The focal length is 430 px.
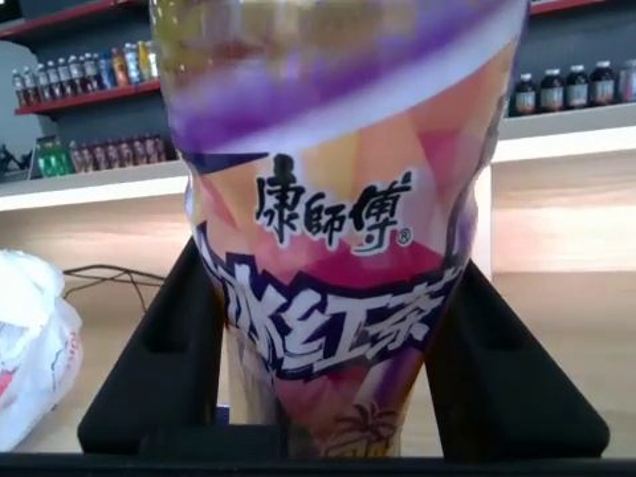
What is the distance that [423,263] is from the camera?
7.5 cm

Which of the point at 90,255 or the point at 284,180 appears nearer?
the point at 284,180

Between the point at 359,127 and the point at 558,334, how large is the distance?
407 millimetres

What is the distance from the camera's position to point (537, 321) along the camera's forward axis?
418mm

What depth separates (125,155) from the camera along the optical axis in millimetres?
1939

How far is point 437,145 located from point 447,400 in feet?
0.184

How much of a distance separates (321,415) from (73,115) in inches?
98.60

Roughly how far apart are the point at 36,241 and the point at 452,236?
784mm

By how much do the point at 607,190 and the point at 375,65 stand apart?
1.565 feet

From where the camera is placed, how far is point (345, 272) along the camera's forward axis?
0.238 ft

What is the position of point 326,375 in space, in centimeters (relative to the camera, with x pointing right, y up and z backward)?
(0.2, -2.7, -8.6)

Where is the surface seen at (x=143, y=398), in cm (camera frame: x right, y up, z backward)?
(-2.9, -2.6, -6.9)

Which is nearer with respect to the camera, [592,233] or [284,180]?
[284,180]

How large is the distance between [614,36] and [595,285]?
1.574 m

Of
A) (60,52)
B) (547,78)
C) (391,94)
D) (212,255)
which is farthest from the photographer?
(60,52)

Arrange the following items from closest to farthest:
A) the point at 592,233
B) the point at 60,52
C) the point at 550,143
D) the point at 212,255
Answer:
the point at 212,255 → the point at 550,143 → the point at 592,233 → the point at 60,52

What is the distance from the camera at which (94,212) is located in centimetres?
63.5

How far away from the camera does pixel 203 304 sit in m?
0.090

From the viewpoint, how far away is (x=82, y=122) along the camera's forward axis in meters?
2.150

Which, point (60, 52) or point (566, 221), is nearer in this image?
point (566, 221)

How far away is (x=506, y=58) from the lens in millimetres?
63

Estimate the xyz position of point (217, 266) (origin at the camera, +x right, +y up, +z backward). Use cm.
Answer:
(-1.9, -0.5, -8.2)

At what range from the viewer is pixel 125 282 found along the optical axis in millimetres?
650
